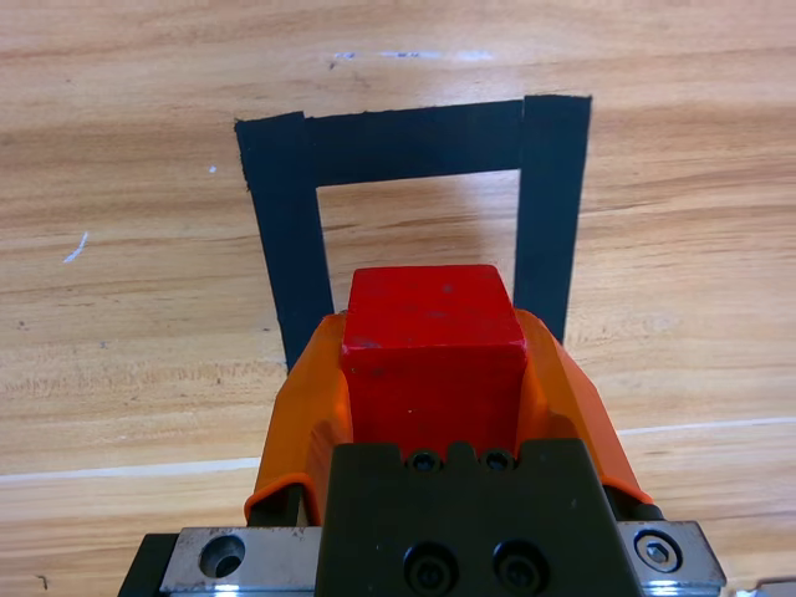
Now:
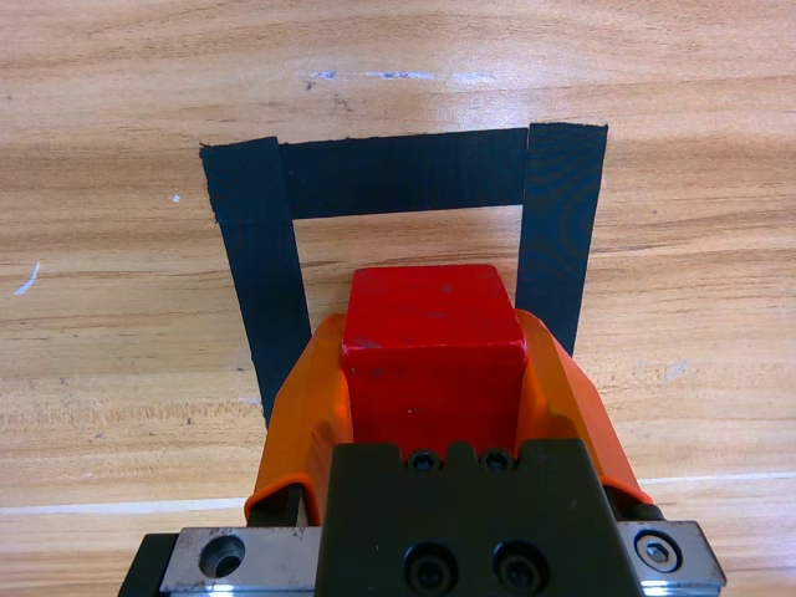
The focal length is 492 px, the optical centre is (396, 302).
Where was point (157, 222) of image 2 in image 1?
[194, 191]
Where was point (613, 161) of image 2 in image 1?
[597, 128]
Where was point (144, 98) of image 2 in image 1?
[187, 79]
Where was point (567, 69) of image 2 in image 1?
[556, 46]
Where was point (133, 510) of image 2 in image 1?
[164, 472]
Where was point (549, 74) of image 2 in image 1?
[540, 51]
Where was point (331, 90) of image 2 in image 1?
[351, 69]
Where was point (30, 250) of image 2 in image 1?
[79, 220]
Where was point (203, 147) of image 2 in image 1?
[237, 122]
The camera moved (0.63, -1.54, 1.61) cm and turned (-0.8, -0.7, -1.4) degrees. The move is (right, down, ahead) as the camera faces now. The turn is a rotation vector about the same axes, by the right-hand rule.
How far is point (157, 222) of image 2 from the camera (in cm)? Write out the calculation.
In image 1: (194, 191)
Lens distortion: small
Without the rotation = (194, 191) rotated by (0.8, 0.7, 1.4) degrees = (203, 179)
Shift in x = 203 − 157 = 46 px
Pixels from centre = 203 − 396 = -193 px
Depth = (focal length × move right − pixels from centre × move ahead) / shift = (492 × 0.63 − (-193) × 1.61) / 46 = (309.96 − (-310.73)) / 46 = 620.69 / 46 = 13.5 cm
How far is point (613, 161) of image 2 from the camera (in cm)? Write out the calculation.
In image 1: (597, 128)
Lens distortion: small
Without the rotation = (597, 128) rotated by (0.8, 0.7, 1.4) degrees = (609, 124)
Shift in y = 124 − 161 = -37 px
Pixels from centre = 124 − 302 = -178 px
Depth = (focal length × move down − pixels from centre × move ahead) / shift = (492 × (-1.54) − (-178) × 1.61) / (-37) = (-757.68 − (-286.58)) / (-37) = -471.1 / (-37) = 12.7 cm
